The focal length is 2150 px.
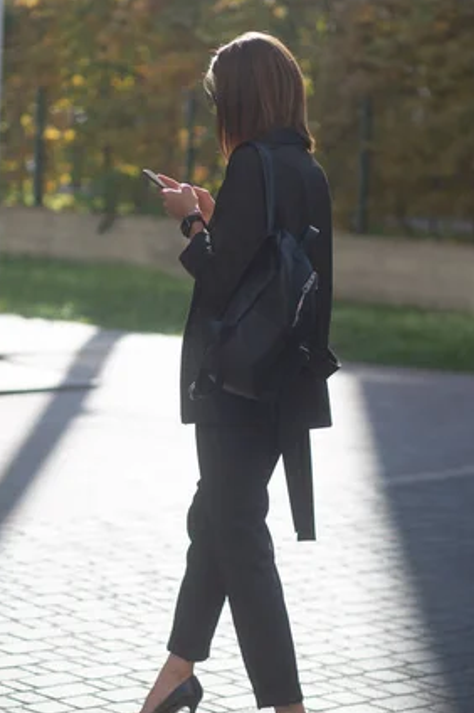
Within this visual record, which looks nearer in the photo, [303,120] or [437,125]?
[303,120]

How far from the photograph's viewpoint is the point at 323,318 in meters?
5.28

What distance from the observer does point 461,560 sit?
8303 millimetres

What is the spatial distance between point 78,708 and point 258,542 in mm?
919

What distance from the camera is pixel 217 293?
17.0 feet

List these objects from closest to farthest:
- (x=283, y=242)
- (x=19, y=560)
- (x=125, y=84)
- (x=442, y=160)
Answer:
(x=283, y=242)
(x=19, y=560)
(x=442, y=160)
(x=125, y=84)

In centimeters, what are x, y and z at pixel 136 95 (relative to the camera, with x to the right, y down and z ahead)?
(-105, -275, 2264)

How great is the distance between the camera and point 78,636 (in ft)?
22.2

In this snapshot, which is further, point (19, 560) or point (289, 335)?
point (19, 560)

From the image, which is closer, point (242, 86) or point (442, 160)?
point (242, 86)

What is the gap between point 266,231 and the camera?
5.11 metres

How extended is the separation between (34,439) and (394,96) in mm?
9712

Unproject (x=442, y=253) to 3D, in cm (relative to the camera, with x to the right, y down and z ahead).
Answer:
(184, -92, 1921)

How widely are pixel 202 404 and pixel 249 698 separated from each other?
4.12 feet

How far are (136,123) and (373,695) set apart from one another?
1686 centimetres

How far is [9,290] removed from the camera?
63.4ft

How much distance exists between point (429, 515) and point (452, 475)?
1.18 metres

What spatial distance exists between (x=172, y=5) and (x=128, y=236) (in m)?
2.43

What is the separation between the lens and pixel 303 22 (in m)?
20.9

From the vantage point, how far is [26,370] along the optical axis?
13.5m

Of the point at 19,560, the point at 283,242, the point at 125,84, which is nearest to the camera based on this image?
the point at 283,242

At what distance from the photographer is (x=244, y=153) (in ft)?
16.9

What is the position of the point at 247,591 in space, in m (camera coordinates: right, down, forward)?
(0.03, 0.58, 5.33)
